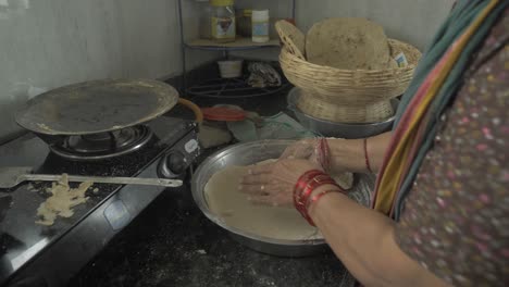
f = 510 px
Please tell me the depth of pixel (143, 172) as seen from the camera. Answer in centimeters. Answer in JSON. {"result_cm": 85.2}
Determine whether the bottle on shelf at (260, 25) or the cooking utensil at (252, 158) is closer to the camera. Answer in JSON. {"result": "cooking utensil"}
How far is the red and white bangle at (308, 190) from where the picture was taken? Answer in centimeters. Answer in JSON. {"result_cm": 78.2}
